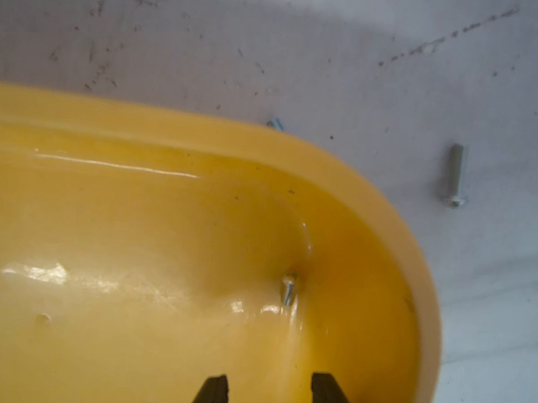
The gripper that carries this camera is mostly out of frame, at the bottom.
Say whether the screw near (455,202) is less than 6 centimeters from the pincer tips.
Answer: No.
